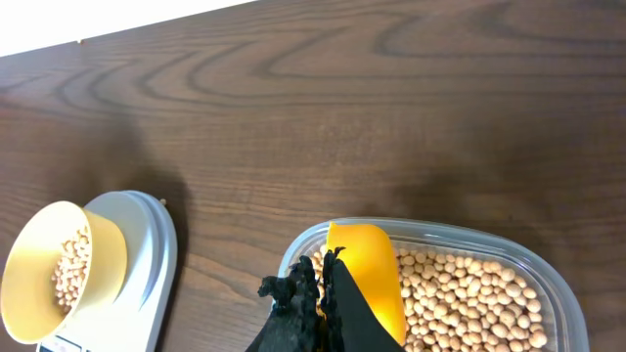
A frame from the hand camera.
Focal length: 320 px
**Question:** How far into the scene is pixel <456, 25>, counting from the camera, in cm? Digits only.
**Answer:** 29.2

**Question:** Please tell me the depth of pixel <365, 167> as seen from the camera. Measure in cm. Digits only.
**Answer:** 28.4

**Question:** How far away from the viewer does pixel <29, 128> sit, in cm? Digits only.
**Answer:** 52.6

**Question:** Is pixel <183, 199> nearer than 70 centimeters to the camera or not?
**Answer:** Yes.

**Question:** More than 20 centimeters between the camera and pixel <173, 22>?
**Answer:** Yes.

**Question:** For pixel <107, 287> and pixel <83, 51>, which is farther from the camera?
**Answer:** pixel <83, 51>

**Question:** Kindly provide the distance between pixel <107, 287> and pixel <29, 128>. Measure in cm. Digits only.
**Answer:** 42.2

